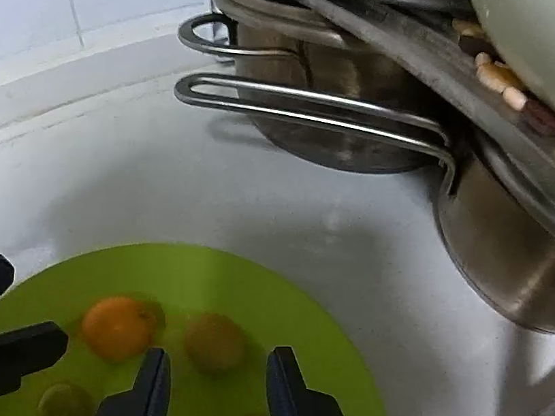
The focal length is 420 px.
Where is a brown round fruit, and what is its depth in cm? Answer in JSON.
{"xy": [213, 338], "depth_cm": 18.6}
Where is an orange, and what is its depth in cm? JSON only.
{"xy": [118, 326], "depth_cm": 18.4}
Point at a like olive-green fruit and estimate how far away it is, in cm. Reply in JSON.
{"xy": [66, 406], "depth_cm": 16.5}
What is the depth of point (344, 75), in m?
0.219
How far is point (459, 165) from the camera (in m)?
0.201
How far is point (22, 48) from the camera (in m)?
0.325
